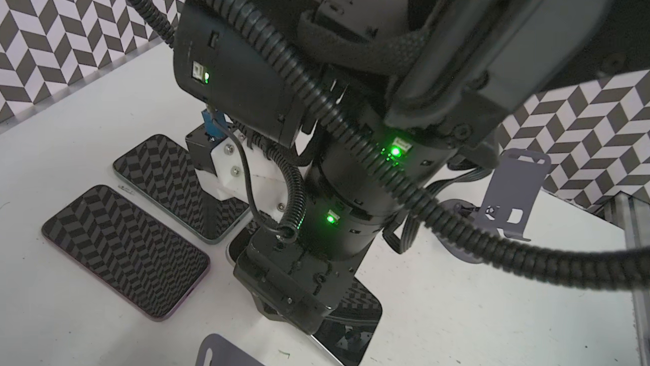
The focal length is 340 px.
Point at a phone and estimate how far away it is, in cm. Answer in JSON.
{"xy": [130, 250], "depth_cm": 31.4}
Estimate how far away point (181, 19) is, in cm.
12.9
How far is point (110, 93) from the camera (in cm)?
43.9
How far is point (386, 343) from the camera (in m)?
0.31
